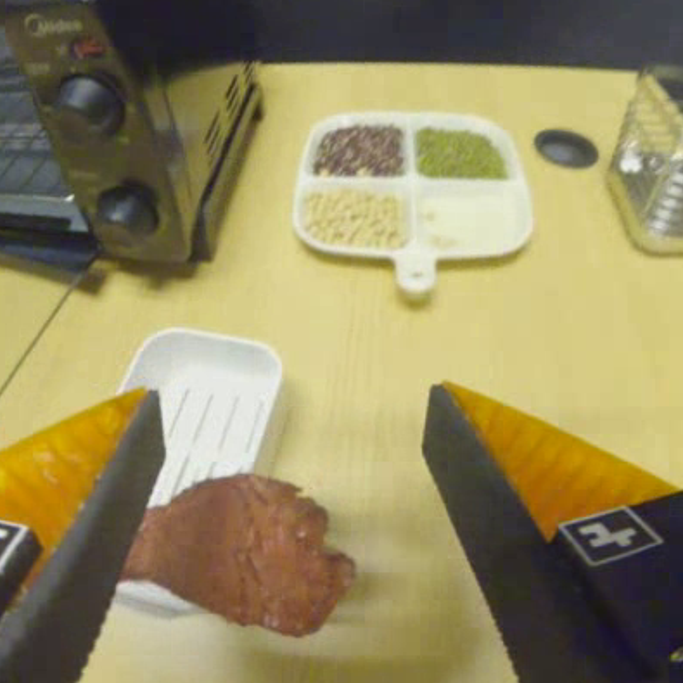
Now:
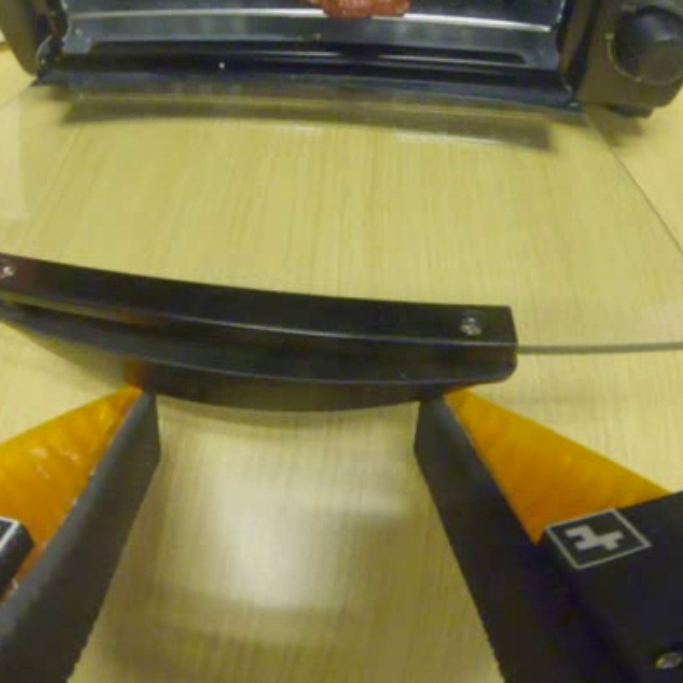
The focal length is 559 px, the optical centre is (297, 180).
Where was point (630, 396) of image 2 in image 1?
hidden
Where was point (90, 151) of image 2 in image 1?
out of view
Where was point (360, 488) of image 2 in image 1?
out of view
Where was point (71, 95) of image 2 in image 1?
out of view
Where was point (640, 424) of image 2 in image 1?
hidden
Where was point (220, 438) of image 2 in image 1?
out of view
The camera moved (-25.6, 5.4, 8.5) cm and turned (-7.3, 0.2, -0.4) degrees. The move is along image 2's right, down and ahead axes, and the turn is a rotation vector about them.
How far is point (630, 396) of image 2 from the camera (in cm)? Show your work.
Match in image 1: hidden, so can't triangulate
Depth by eye ≈ 15.5 cm
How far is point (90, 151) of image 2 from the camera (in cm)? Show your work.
Match in image 1: out of view, so can't triangulate
Depth by eye ≈ 27.3 cm
